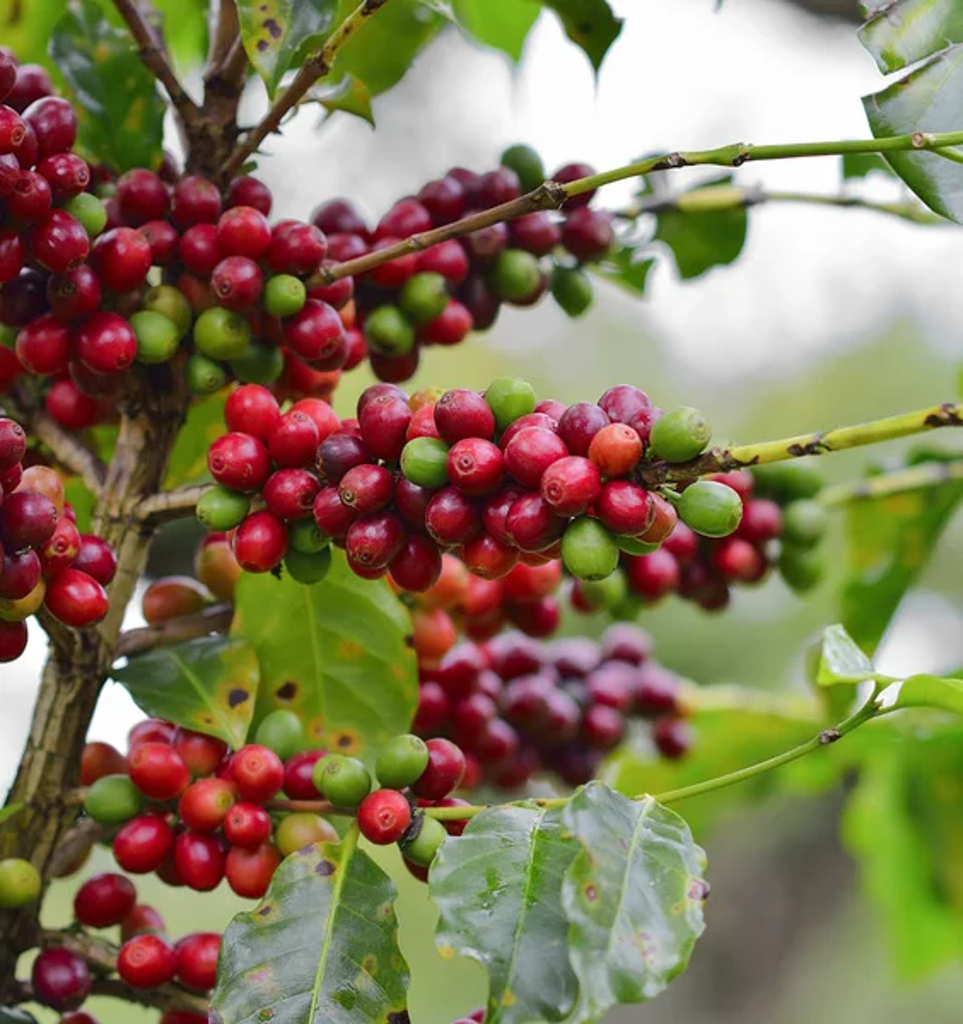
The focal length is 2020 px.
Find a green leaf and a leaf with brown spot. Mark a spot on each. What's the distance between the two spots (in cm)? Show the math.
Green leaf: at (629, 896), depth ≈ 43.3 cm
Leaf with brown spot: at (198, 685), depth ≈ 51.8 cm
Offset across the image ≈ 11.1 cm
Depth offset = 51.8 - 43.3 = 8.5 cm
Distance = √(offset across the image² + depth offset²) = √(11.1² + 8.5²) = 14.0 cm
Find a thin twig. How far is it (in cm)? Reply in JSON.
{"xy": [176, 630], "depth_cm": 54.8}
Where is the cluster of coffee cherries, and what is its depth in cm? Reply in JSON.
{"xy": [465, 261], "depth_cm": 55.0}
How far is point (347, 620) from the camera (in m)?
0.556
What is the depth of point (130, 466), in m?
0.522
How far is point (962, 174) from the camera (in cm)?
46.8
